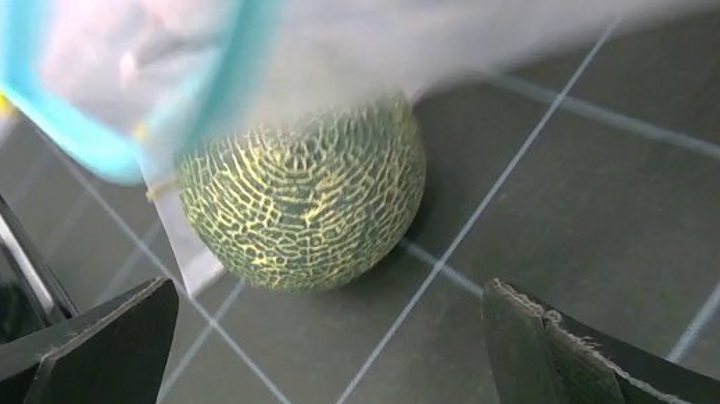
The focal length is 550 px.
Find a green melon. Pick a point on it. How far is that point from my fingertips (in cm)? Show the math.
Where the fingertips would meet: at (326, 298), depth ≈ 14.9 cm
Green melon: at (298, 206), depth ≈ 21.9 cm
Ahead = object depth - fingertip depth = 21.9 - 14.9 = 7.0 cm
Right of the fingertips ≈ -1.2 cm
Down from the fingertips ≈ -2.9 cm
Total distance = √(ahead² + right² + down²) = √(7.0² + (-1.2)² + (-2.9)²) = 7.7 cm
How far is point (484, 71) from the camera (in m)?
0.32
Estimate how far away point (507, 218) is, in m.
0.27
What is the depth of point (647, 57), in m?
0.27
